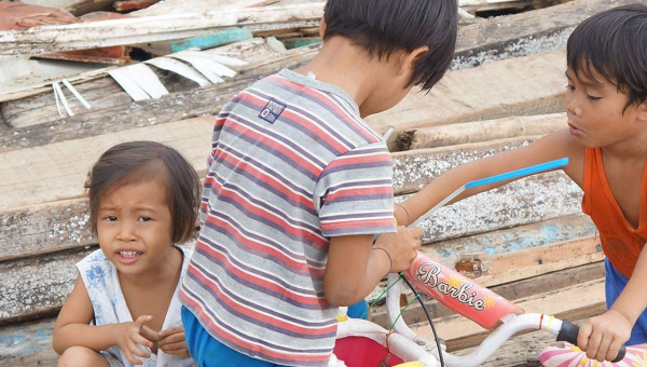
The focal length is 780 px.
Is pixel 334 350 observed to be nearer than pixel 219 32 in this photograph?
Yes

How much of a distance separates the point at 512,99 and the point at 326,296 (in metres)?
2.41

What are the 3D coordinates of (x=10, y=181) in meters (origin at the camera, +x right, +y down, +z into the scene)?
(-1.19, -0.01, 2.97)

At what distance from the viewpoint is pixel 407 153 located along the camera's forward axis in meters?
3.24

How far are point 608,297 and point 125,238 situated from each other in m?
1.58

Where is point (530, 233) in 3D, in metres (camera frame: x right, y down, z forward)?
(0.88, 0.21, 3.33)

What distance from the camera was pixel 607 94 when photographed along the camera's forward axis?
221 centimetres

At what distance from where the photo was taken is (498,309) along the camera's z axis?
2.00m

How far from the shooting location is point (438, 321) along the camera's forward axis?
115 inches

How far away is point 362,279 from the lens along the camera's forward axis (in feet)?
5.71

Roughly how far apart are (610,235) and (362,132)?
3.96 ft

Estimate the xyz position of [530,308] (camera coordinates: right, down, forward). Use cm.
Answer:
(79, 48, 301)

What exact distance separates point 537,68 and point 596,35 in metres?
2.04

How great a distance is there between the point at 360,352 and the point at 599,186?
0.90 meters

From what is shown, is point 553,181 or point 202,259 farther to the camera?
point 553,181

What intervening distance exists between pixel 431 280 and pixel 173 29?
2903 millimetres

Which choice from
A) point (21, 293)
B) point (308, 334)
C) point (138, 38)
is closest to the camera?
point (308, 334)

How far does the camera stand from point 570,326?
1885 millimetres

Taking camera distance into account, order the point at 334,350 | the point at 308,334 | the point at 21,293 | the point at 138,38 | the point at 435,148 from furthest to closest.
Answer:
1. the point at 138,38
2. the point at 435,148
3. the point at 21,293
4. the point at 334,350
5. the point at 308,334

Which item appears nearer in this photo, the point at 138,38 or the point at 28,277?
the point at 28,277

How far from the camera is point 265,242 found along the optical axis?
1.77m

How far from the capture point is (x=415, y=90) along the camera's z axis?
3.94 metres

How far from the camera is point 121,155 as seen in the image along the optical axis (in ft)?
7.68
